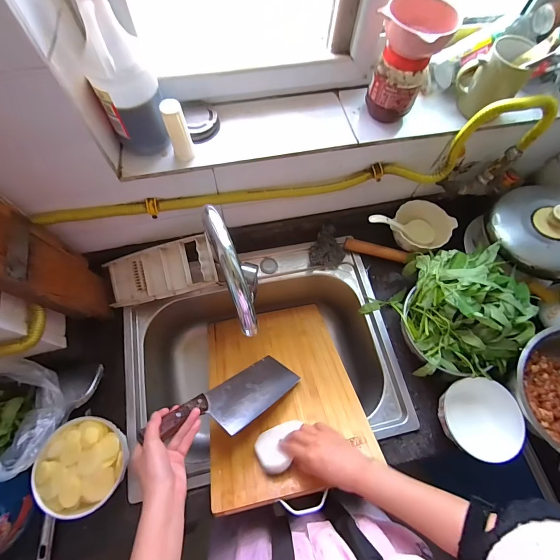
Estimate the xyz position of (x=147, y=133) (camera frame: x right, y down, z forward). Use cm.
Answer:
(-20.1, -22.3, 47.2)

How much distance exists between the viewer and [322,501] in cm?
49.6

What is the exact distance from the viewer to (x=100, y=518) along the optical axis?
75.0 centimetres

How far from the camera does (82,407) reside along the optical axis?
583mm

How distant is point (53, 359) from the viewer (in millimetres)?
582

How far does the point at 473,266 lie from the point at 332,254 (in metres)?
0.276

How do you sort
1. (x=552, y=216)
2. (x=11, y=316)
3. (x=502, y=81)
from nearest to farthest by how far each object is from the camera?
1. (x=11, y=316)
2. (x=502, y=81)
3. (x=552, y=216)

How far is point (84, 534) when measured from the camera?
0.717 meters

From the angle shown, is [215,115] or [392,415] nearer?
[215,115]

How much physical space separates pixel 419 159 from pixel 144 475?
2.704 ft

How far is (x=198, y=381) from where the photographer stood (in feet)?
2.519

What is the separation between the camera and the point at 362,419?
586 mm

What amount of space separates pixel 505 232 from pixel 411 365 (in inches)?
13.40

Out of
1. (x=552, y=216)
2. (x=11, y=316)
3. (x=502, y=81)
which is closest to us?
(x=11, y=316)

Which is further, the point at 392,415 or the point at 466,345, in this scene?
the point at 392,415

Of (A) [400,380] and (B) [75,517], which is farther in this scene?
(A) [400,380]

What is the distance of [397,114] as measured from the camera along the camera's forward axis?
0.541m

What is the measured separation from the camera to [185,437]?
1.537ft

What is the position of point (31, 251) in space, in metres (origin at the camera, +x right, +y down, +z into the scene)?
(-0.377, -0.043, 0.472)

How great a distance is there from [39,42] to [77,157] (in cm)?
22.2

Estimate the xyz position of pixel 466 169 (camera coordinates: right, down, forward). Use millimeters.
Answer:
(415, -245, 692)

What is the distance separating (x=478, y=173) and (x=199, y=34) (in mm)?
619

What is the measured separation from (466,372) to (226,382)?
0.438 meters
